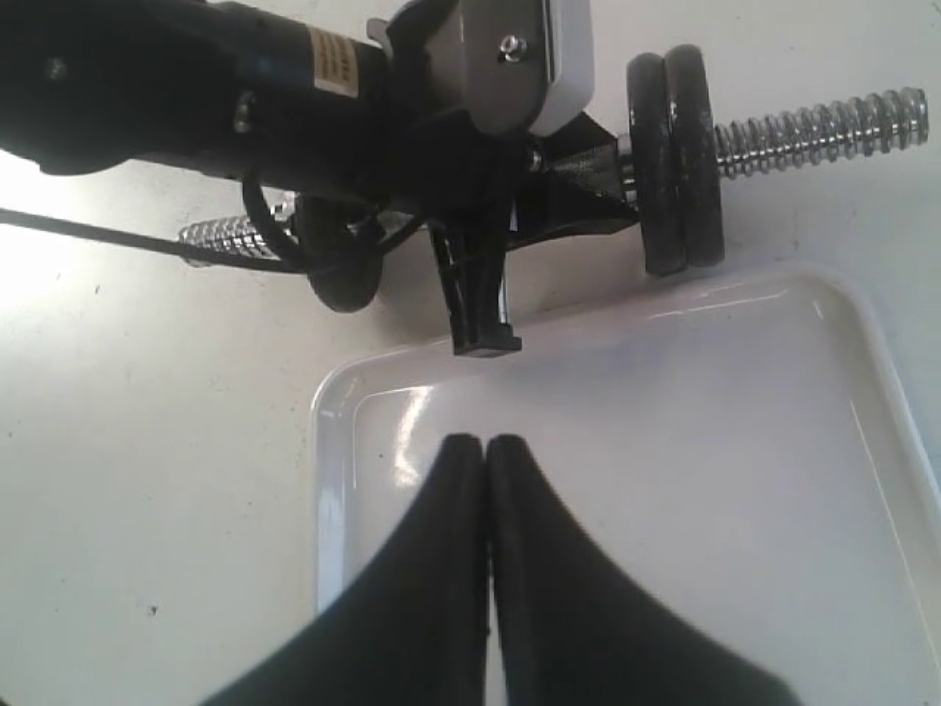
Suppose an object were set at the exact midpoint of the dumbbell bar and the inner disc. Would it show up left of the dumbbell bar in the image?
Yes.
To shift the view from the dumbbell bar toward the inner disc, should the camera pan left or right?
Left.
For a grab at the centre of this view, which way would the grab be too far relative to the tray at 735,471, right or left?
Left.
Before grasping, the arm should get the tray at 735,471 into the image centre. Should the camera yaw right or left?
Right.
